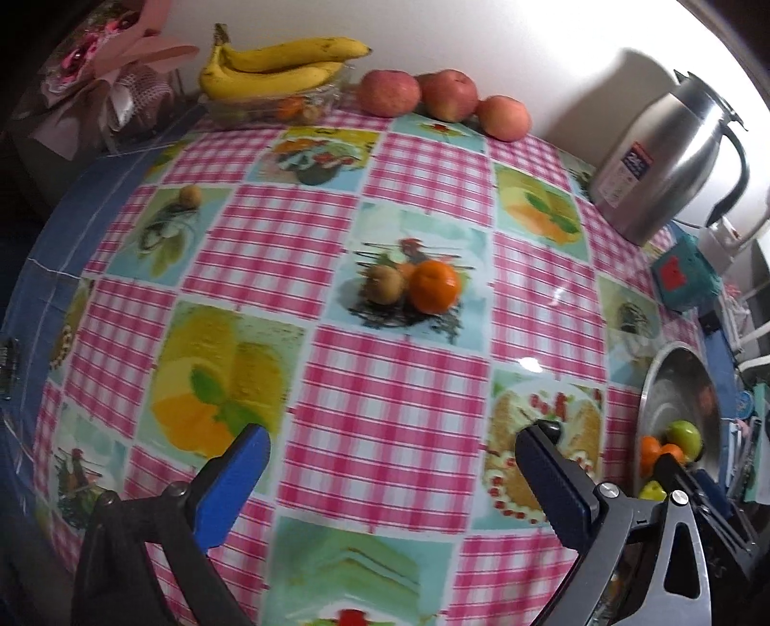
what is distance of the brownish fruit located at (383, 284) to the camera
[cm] 19.0 cm.
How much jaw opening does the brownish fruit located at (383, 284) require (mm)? 26 mm.
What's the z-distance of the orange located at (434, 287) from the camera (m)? 0.185 m.
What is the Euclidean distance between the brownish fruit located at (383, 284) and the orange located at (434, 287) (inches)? 1.3 in.
